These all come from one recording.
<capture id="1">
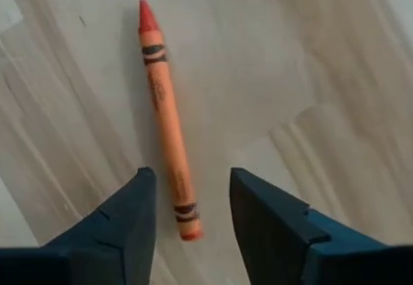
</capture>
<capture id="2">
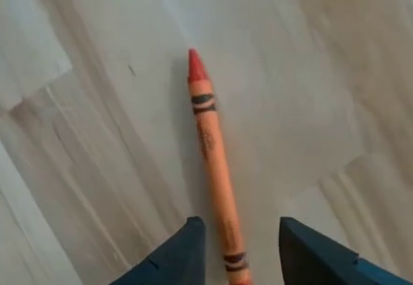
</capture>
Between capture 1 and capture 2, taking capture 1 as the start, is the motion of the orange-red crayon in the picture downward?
yes
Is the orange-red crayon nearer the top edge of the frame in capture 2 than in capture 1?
no
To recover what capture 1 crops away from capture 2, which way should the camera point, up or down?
up
